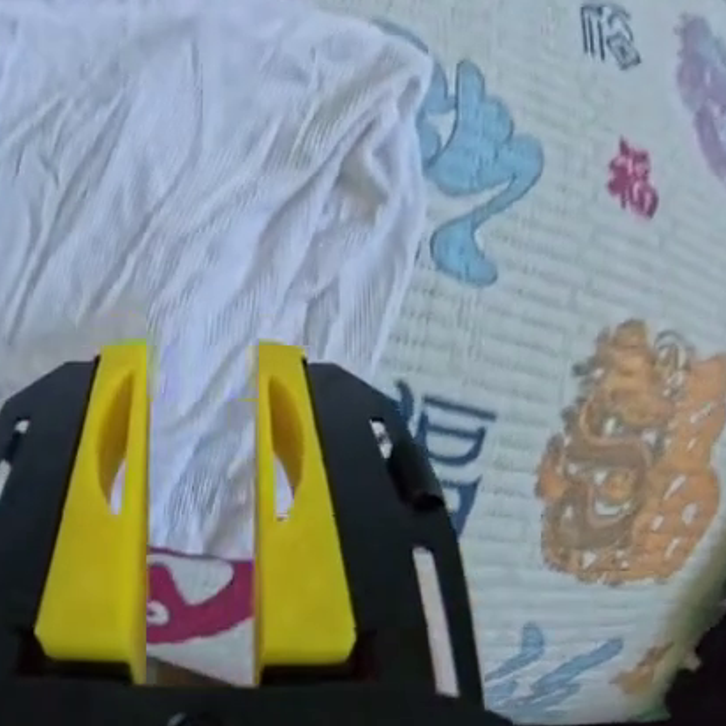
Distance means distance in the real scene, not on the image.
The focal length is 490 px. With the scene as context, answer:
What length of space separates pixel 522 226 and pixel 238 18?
22.2 centimetres

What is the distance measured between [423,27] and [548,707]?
1.711 feet

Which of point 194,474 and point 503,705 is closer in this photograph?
point 194,474

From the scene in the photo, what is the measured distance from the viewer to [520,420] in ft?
1.045

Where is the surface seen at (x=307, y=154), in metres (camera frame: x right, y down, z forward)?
(-0.028, -0.122, 0.275)

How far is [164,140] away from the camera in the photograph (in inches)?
9.94

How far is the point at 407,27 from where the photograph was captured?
28.9 centimetres

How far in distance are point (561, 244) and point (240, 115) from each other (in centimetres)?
22.1

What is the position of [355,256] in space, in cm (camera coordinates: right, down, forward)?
(-0.3, -6.1, 28.5)

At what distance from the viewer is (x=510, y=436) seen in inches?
12.46

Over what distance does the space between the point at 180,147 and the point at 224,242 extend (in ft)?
0.208

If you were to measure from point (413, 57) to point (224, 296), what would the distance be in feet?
0.653

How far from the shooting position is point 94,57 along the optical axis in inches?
9.34

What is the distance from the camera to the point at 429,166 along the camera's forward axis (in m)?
0.296

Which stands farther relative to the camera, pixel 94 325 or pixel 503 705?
pixel 503 705

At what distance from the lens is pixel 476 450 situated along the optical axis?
1.018 ft

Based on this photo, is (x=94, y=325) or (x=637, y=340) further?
(x=637, y=340)

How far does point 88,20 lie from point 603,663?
614 millimetres

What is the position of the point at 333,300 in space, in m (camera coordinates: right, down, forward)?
(-0.016, -0.036, 0.282)

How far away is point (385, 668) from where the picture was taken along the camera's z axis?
0.197 feet

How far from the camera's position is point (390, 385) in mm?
294
